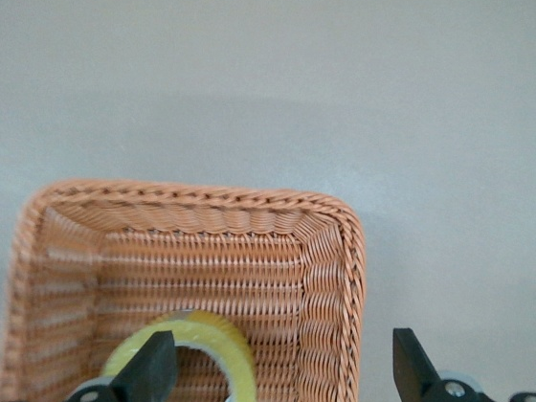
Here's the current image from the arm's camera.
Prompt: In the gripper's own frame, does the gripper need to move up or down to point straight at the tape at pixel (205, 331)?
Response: Go down.

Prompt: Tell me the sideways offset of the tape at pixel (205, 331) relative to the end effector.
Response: 6.3 cm left or so.

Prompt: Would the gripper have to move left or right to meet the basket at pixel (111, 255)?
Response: Pretty sure it's left.

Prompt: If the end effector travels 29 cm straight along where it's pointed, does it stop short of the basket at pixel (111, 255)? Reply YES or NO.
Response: NO.

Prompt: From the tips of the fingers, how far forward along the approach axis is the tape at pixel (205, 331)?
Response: It's 10.0 cm.

